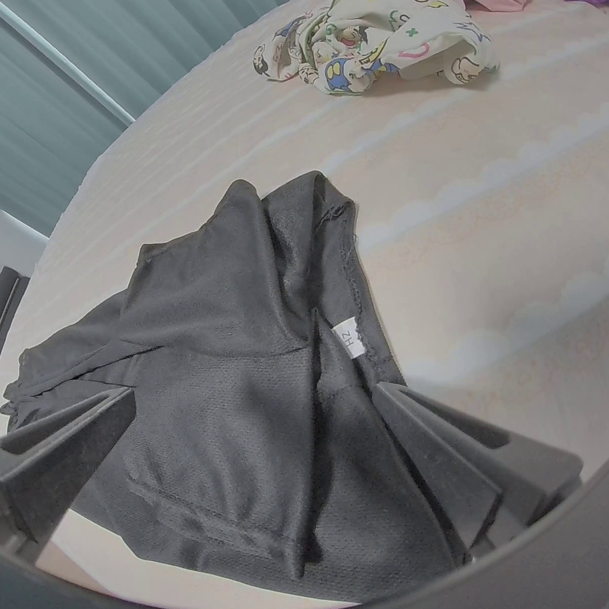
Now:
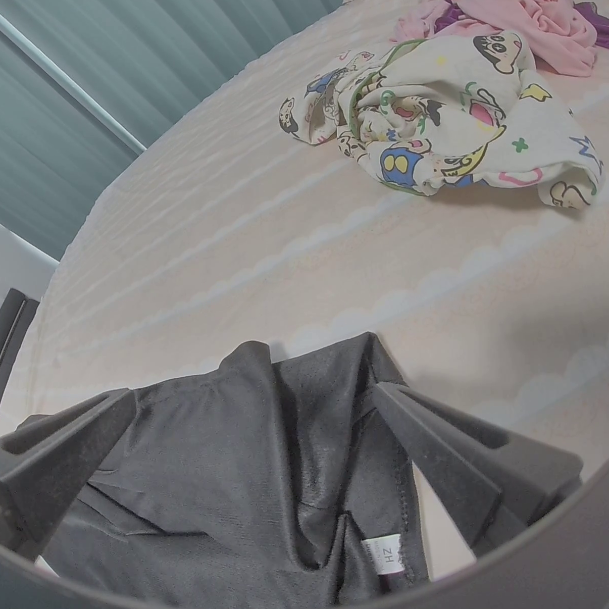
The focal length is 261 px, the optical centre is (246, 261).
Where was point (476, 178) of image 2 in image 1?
[383, 60]
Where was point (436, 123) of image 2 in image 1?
[365, 41]
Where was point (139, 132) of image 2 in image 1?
[128, 103]
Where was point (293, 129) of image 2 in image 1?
[264, 69]
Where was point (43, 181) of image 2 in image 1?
[33, 157]
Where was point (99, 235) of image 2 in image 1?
[93, 194]
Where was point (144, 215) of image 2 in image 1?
[136, 164]
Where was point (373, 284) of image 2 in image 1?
[318, 151]
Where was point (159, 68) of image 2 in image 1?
[148, 41]
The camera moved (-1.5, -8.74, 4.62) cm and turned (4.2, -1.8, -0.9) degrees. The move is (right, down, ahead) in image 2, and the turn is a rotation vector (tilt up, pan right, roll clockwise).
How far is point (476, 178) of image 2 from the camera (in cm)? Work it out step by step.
In image 1: (383, 60)
Lens distortion: too large to triangulate
Depth by eye ≈ 10.5 cm
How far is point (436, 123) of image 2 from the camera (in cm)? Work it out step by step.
In image 1: (365, 41)
Lens distortion: too large to triangulate
Depth by eye ≈ 14.5 cm
